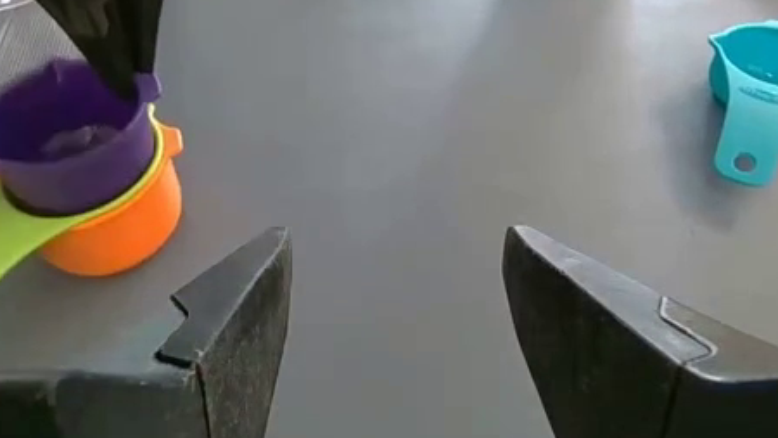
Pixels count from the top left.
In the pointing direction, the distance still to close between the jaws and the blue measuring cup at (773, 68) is 26.9 cm.
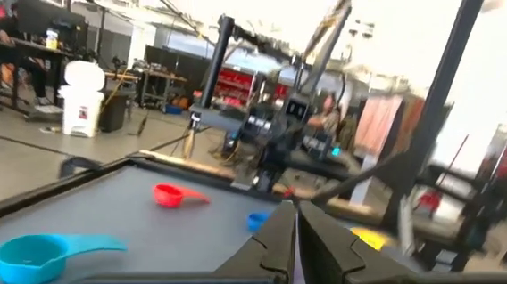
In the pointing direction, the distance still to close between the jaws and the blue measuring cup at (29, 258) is 17.0 cm.
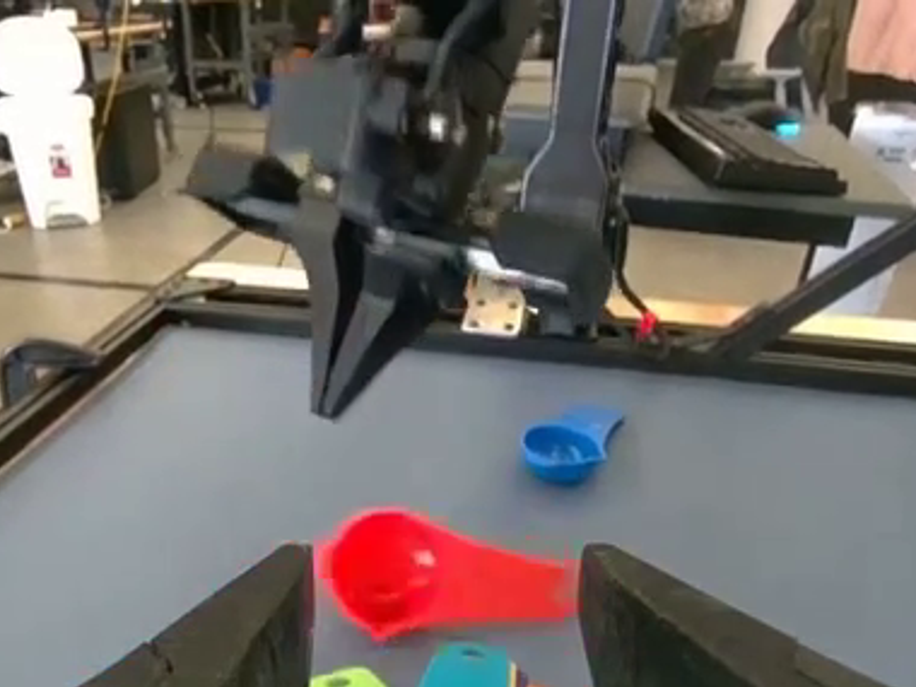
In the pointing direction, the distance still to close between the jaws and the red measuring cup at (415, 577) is 24.6 cm.
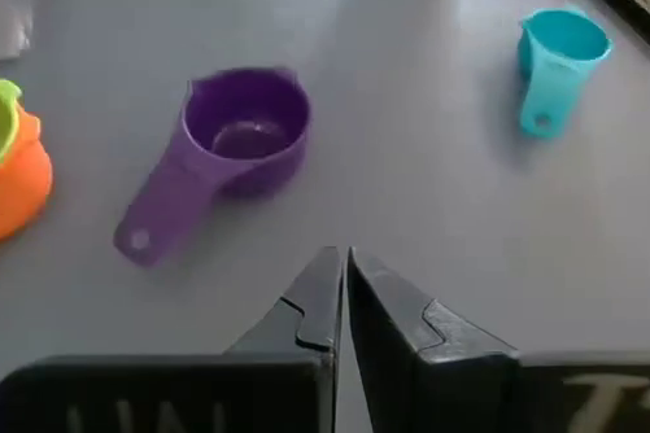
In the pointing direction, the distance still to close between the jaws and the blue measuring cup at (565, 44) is 27.3 cm.
